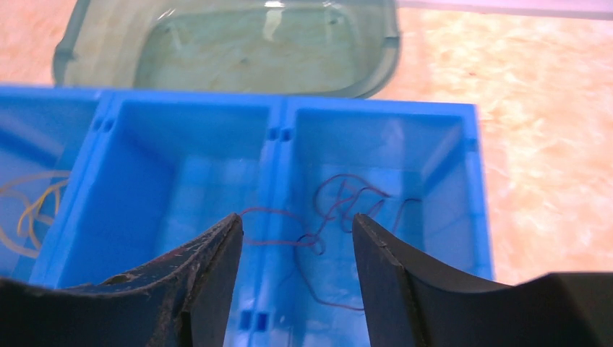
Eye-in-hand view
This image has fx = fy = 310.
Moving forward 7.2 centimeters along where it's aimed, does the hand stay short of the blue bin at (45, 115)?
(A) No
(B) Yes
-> B
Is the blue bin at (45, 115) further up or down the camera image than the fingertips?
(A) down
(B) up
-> B
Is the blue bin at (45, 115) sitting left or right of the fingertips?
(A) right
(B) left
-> B
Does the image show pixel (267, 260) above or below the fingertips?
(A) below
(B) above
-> A
